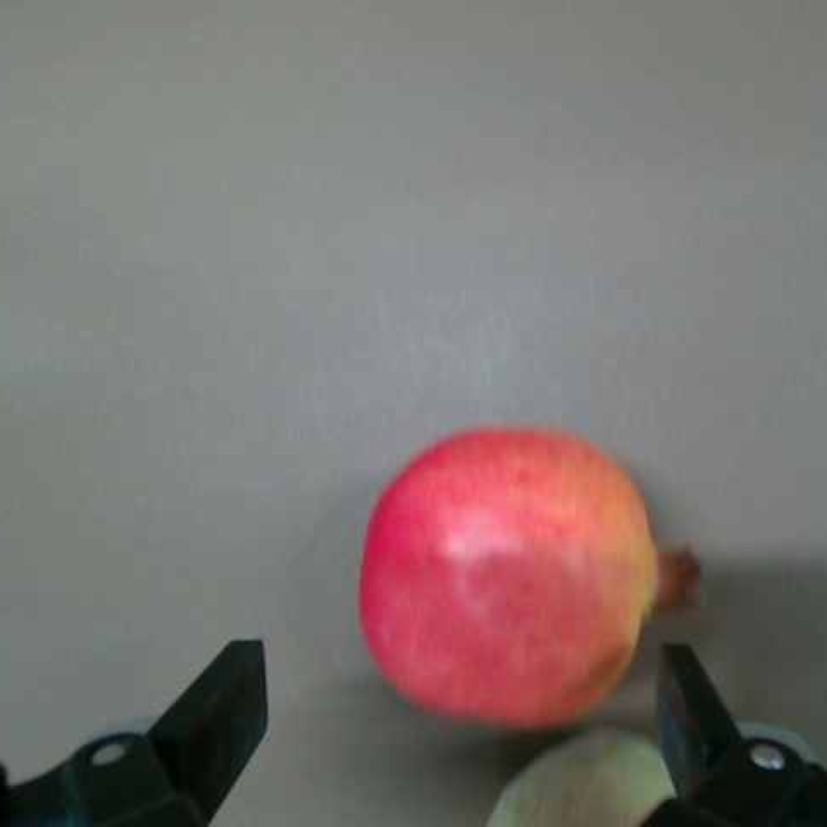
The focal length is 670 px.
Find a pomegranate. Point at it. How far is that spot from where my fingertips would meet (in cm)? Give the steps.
Where the fingertips would meet: pixel (467, 659), depth ≈ 16.4 cm
Pomegranate: pixel (516, 572), depth ≈ 15.5 cm
Forward = object depth - fingertip depth = 15.5 - 16.4 = -0.9 cm
Right of the fingertips ≈ 1.2 cm
Down from the fingertips ≈ -2.3 cm
Total distance = sqrt(forward^2 + right^2 + down^2) = sqrt((-0.9)^2 + 1.2^2 + (-2.3)^2) = 2.7 cm
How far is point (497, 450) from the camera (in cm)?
16.7
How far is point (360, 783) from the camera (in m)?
0.217
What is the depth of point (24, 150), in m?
0.257
